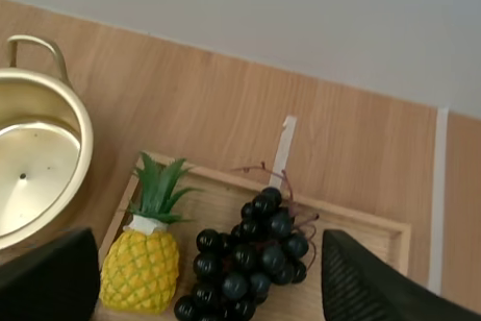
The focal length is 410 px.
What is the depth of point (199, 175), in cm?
38.2
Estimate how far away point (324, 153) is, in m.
0.42
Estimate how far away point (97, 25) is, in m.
0.47
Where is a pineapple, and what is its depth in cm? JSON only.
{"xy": [141, 267], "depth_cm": 29.9}
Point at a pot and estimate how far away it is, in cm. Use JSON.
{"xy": [6, 133], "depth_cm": 39.1}
